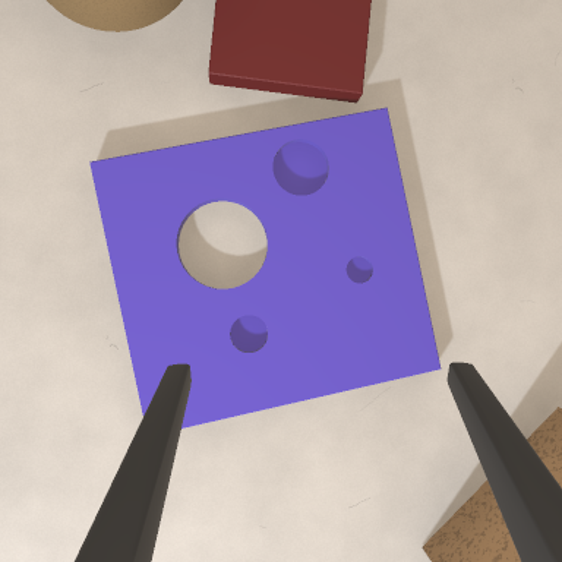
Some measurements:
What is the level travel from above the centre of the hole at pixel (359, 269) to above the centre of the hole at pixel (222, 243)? 0.06 metres.
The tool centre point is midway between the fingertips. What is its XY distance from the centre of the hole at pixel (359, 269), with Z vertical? 0.04 metres.
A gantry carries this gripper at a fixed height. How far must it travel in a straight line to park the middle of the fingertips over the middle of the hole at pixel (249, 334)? 0.02 metres.
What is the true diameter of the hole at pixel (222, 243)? 0.04 metres.
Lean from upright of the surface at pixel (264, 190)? 90 deg.
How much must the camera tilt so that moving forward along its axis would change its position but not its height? 86 deg.
